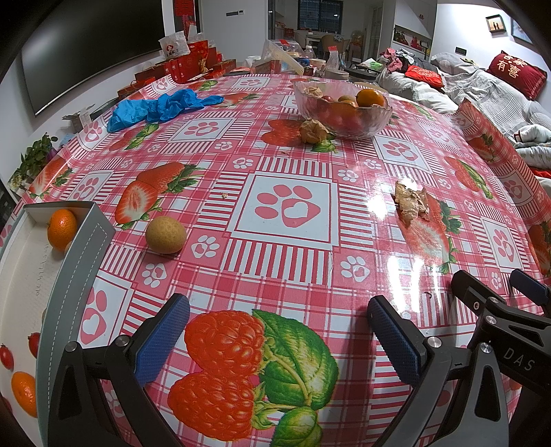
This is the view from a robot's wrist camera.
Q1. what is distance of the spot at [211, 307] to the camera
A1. Its depth is about 4.4 in.

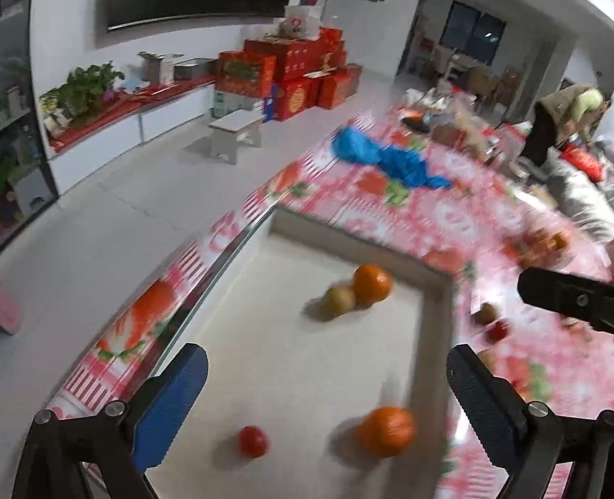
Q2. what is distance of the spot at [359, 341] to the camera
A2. Its depth is about 9.8 in.

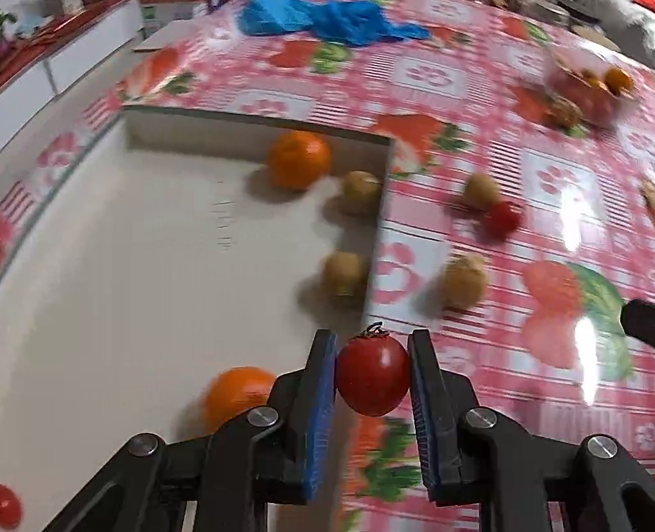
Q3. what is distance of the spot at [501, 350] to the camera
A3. Its depth is about 7.7 in.

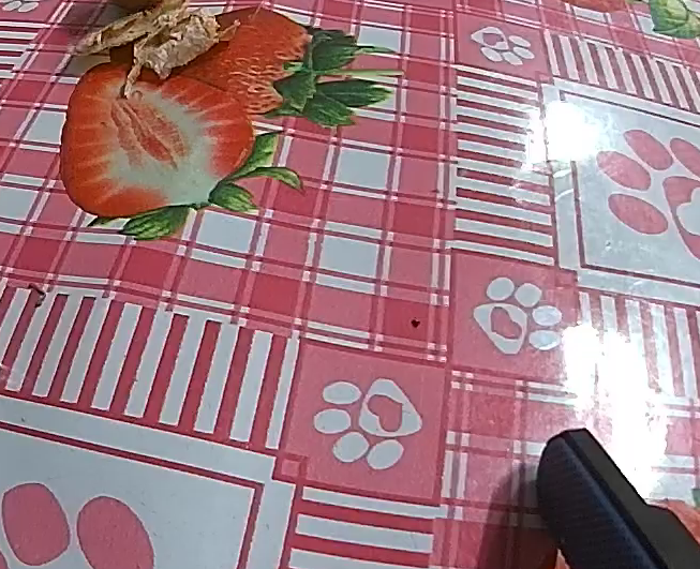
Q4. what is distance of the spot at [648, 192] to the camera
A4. Its depth is about 6.4 in.

